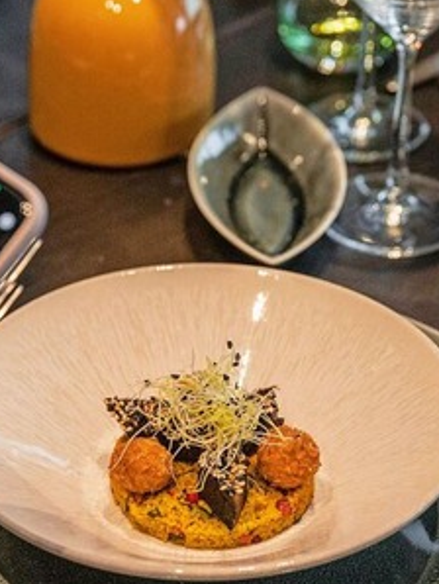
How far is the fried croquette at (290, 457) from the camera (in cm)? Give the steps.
Edges: (259, 445), (316, 475)
Actual span parallel to the image plane ~ 3.3 cm
Span in pixels = sqrt((316 - 259)**2 + (475 - 445)**2) = 64 px
Focal length ~ 1600 px
Depth = focal length * actual span / span in pixels = 1600 * 3.3 / 64 = 82.5 cm
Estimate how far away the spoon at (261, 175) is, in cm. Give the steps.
Edges: (254, 101), (302, 225)
Actual span parallel to the image plane ~ 9.2 cm
Span in pixels = sqrt((302 - 254)**2 + (225 - 101)**2) = 133 px
Depth = focal length * actual span / span in pixels = 1600 * 9.2 / 133 = 110.7 cm
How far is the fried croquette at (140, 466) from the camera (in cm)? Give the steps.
Edges: (107, 467), (174, 467)
Actual span parallel to the image plane ~ 3.4 cm
Span in pixels = 174 - 107 = 67 px
Depth = focal length * actual span / span in pixels = 1600 * 3.4 / 67 = 81.2 cm
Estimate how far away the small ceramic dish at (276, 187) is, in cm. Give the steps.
Edges: (210, 118), (325, 233)
Actual span parallel to the image plane ~ 11.4 cm
Span in pixels = sqrt((325 - 210)**2 + (233 - 118)**2) = 163 px
Depth = focal length * actual span / span in pixels = 1600 * 11.4 / 163 = 111.9 cm
